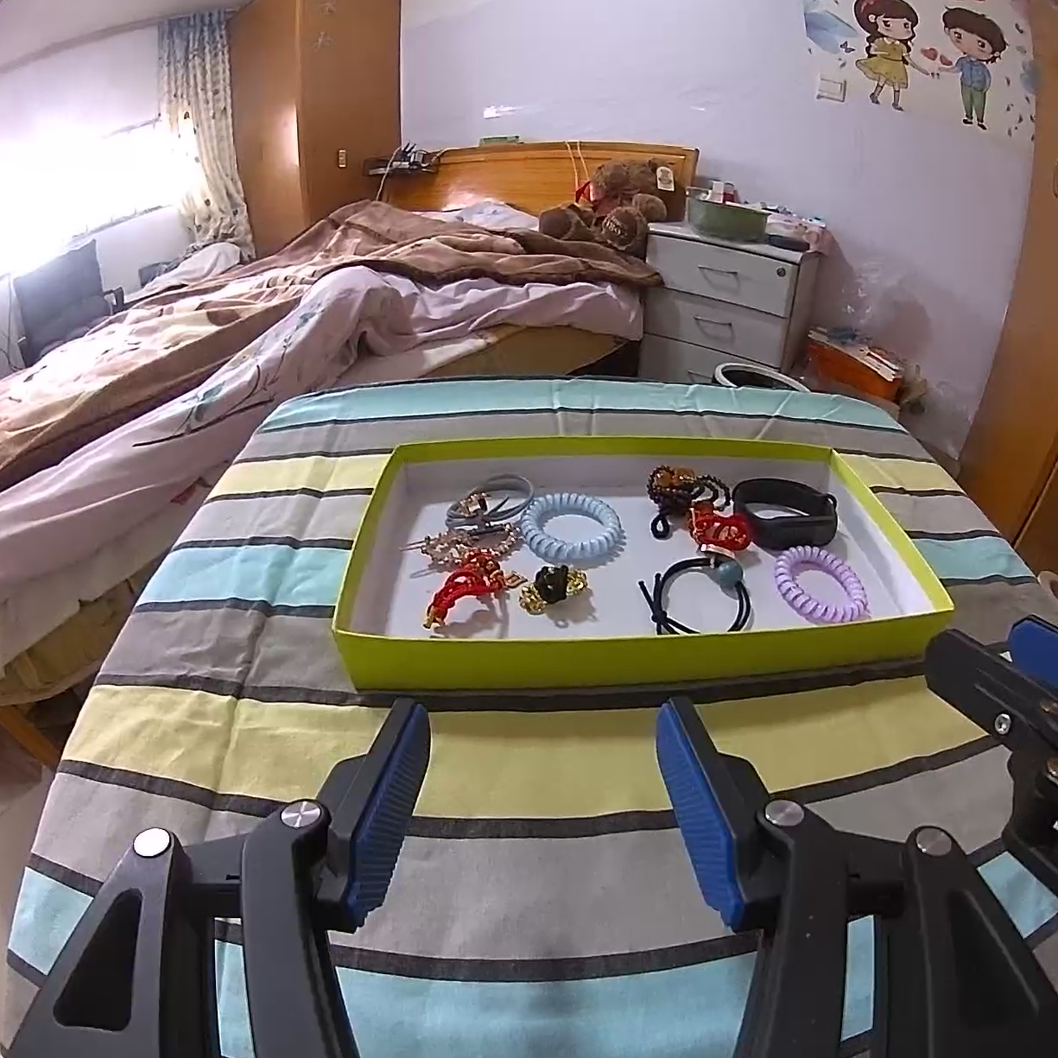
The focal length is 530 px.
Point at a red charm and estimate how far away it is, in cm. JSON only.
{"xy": [713, 531], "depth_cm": 26.9}
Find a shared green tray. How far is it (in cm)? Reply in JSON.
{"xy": [387, 648], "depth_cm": 18.8}
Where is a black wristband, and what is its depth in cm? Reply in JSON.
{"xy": [814, 523], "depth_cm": 26.6}
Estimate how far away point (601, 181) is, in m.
1.23
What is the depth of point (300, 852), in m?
0.07
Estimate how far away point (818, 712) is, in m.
0.20
